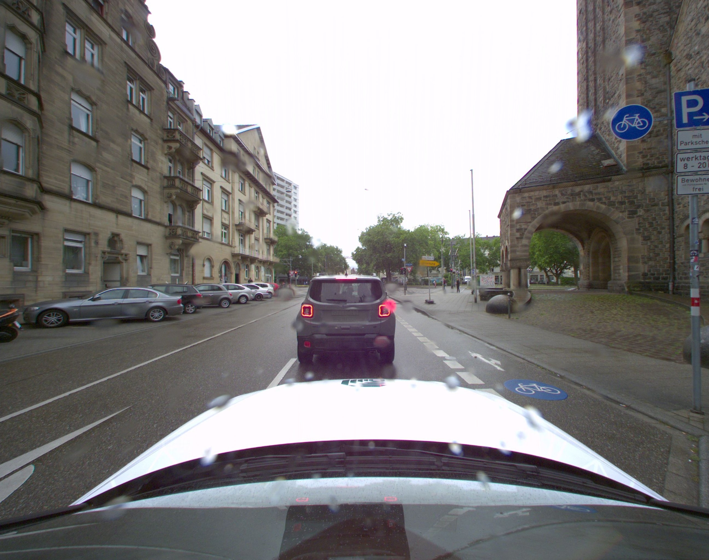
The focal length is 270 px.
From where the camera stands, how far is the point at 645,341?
596 centimetres

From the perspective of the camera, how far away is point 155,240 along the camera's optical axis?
1887 cm

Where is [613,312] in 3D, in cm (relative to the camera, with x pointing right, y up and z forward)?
(903, -119, 945)

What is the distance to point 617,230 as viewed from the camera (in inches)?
576

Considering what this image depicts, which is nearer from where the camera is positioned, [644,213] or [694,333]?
[694,333]

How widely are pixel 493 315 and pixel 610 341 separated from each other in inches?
178

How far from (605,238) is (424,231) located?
61010 mm

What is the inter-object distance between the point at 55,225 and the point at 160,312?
7457 millimetres

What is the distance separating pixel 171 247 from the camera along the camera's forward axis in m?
19.9

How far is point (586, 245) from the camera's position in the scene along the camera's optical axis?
19.4m

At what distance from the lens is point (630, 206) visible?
13968mm

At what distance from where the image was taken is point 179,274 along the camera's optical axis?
71.5ft

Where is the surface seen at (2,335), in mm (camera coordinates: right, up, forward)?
(-9269, -1457, 6893)

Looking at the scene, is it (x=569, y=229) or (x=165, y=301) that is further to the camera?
(x=569, y=229)

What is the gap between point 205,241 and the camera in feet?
82.8

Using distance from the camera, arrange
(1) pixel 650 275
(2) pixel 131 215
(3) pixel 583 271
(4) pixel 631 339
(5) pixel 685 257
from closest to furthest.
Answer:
(4) pixel 631 339, (5) pixel 685 257, (1) pixel 650 275, (2) pixel 131 215, (3) pixel 583 271

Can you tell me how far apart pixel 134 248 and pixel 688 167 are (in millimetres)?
23146

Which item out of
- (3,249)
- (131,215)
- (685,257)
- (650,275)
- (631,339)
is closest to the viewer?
(631,339)

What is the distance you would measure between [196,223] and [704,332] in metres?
28.9

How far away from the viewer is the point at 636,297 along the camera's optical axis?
12481 millimetres

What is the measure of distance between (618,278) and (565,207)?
195 inches

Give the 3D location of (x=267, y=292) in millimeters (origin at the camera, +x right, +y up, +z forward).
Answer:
(-8047, -1215, 23180)
